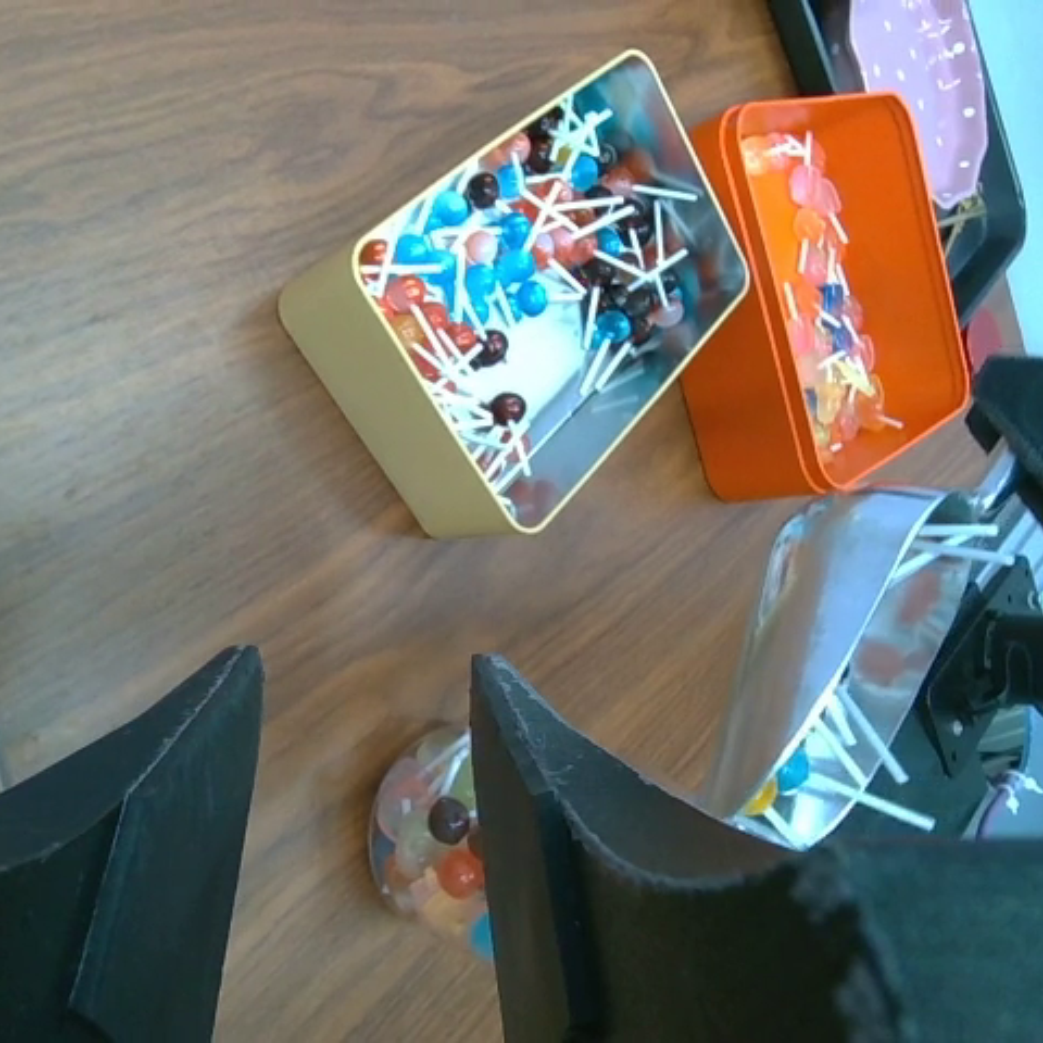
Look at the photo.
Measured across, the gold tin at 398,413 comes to 12.8 cm.
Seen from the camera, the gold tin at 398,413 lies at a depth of 28.8 cm.
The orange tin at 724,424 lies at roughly 41.5 cm from the camera.
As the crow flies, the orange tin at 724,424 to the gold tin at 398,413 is 20.3 cm.
